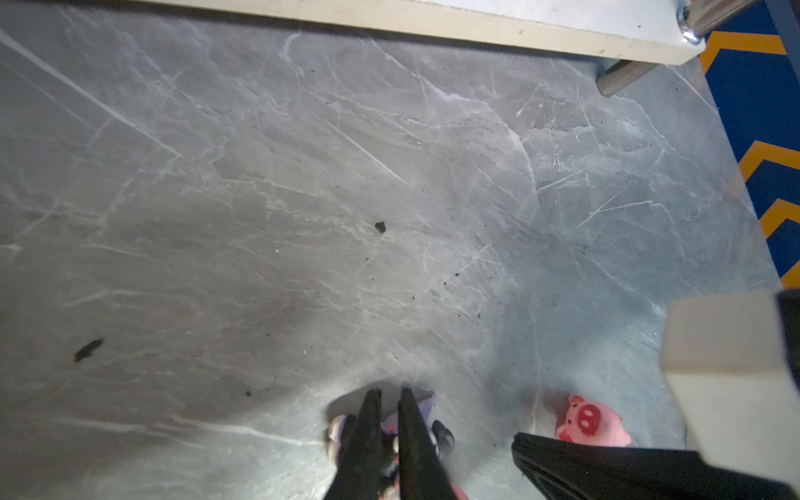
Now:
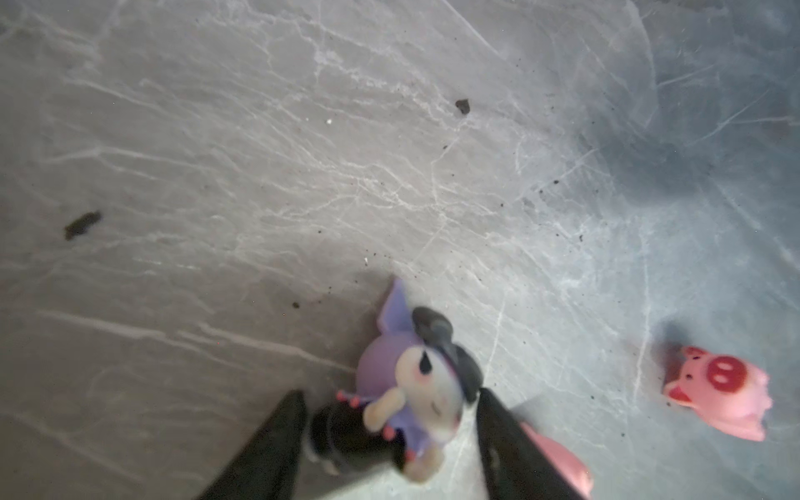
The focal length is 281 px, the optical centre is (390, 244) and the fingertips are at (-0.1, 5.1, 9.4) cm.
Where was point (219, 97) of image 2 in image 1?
[193, 243]
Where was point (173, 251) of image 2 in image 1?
[155, 361]
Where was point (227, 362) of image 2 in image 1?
[193, 444]
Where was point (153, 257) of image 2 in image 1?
[139, 368]
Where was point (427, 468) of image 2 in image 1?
out of view
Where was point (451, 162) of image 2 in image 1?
[372, 269]
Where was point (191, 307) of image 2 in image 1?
[166, 403]
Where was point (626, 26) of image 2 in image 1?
[509, 149]
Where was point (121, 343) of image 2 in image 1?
[111, 437]
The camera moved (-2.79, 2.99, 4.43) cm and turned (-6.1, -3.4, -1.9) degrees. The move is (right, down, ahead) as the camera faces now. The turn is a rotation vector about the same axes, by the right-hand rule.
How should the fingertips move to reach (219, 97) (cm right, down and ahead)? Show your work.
Match in image 1: (193, 243)
Lens distortion: small, but non-square pixels can throw off triangulation
Estimated depth ≈ 9.8 cm
Right of the camera ≈ -6.0 cm
Down from the camera ≈ -4.8 cm
From the fingertips = (right, down, depth) − fingertips = (-6.0, -4.8, 9.8) − (-0.1, 5.1, 9.4) = (-5.9, -9.9, 0.4) cm
Between the fingers? no
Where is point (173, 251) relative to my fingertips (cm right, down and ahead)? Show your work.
Match in image 1: (155, 361)
Lens distortion: small, but non-square pixels can throw off triangulation
Estimated depth ≈ 9.1 cm
Right of the camera = (x − centre x) × depth / focal length = (173 − 390) × 9.1 / 281 = -7.0 cm
Down from the camera = (y − centre y) × depth / focal length = (251 − 244) × 9.1 / 281 = 0.2 cm
From the fingertips = (right, down, depth) − fingertips = (-7.0, 0.2, 9.1) − (-0.1, 5.1, 9.4) = (-6.9, -4.9, -0.3) cm
Between the fingers? no
